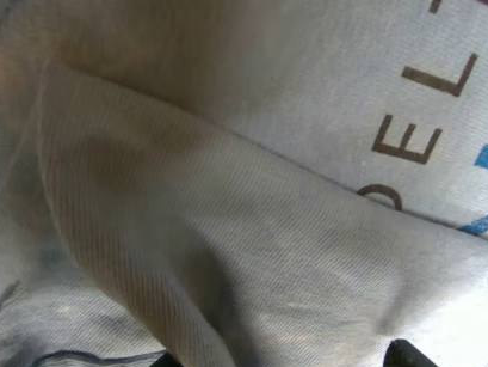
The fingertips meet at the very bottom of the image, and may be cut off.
Report the horizontal and vertical correction that brings the gripper in line with the grey garment at <136, 187>. Answer in a sentence.

Relative to where the gripper currently aims, the grey garment at <136, 187> lies 1 inch left and 2 inches up.

